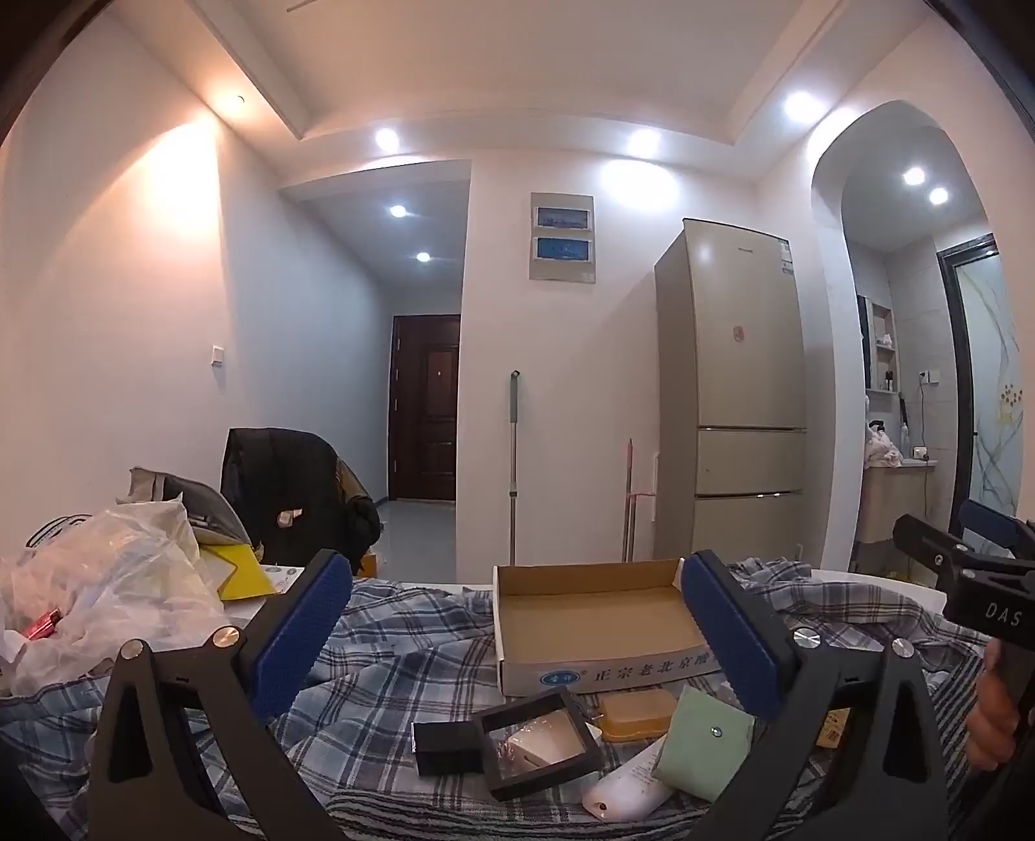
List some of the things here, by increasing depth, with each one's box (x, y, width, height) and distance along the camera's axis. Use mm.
small black box: [412, 721, 71, 55]; 180 mm
yellow booklet: [203, 544, 73, 58]; 366 mm
cardboard box: [493, 560, 227, 136]; 378 mm
refrigerator: [654, 219, 152, 344]; 1302 mm
black jacket: [221, 428, 161, 146]; 1304 mm
cardboard box: [356, 551, 22, 27]; 2148 mm
brown door: [389, 315, 71, 186]; 4421 mm

